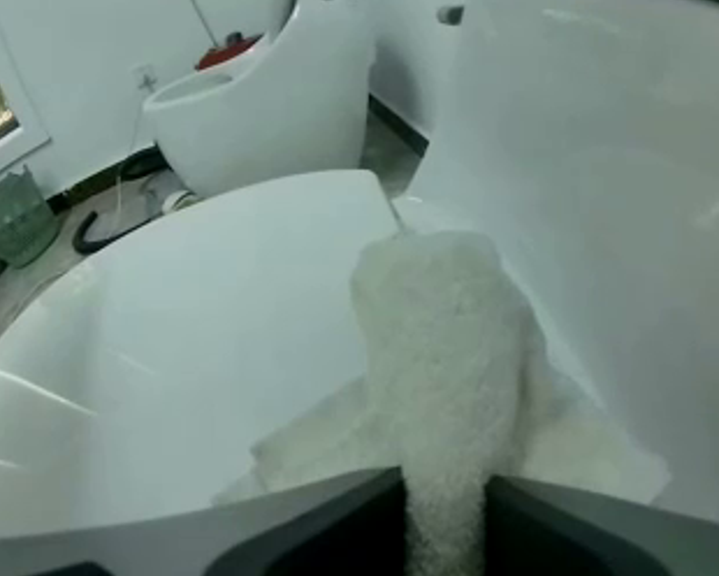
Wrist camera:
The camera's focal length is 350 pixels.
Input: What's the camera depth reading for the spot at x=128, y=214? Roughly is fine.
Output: 136 centimetres
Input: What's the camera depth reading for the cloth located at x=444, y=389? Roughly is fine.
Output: 10 centimetres
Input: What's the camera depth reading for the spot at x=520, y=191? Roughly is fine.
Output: 22 centimetres
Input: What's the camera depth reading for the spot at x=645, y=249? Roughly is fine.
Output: 13 centimetres
